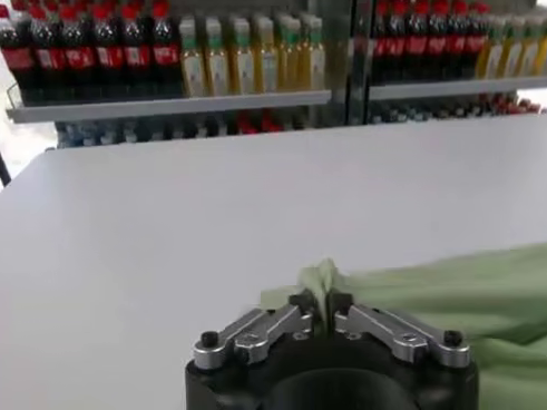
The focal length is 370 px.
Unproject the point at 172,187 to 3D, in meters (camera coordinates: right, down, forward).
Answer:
(-0.128, -0.022, 0.477)

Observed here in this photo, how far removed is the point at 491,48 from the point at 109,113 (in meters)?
1.205

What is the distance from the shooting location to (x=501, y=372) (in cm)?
23.0

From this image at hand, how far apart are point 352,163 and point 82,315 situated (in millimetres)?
379

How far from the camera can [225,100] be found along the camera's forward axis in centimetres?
107.2

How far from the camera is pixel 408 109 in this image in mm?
1384

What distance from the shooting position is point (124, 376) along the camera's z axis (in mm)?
252

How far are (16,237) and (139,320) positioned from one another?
0.200 meters

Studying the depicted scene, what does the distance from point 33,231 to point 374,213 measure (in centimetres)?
37.2

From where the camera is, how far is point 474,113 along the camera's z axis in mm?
1367

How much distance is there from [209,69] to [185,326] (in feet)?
2.967

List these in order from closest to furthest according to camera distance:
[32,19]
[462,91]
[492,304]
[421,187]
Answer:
[492,304], [421,187], [32,19], [462,91]

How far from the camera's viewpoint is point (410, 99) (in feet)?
4.676

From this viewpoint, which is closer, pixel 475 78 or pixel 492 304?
pixel 492 304

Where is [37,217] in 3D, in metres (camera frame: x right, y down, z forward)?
(-0.264, 0.014, 0.427)

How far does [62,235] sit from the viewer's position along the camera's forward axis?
396mm

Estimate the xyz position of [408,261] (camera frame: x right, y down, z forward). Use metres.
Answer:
(0.129, 0.054, 0.342)

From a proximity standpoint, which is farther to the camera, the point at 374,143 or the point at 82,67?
the point at 82,67

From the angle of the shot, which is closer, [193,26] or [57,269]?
[57,269]

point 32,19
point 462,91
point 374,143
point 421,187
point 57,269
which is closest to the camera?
point 57,269

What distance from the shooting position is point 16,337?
28.5 cm

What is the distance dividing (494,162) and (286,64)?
0.725 m

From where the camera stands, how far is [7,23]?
3.069 ft
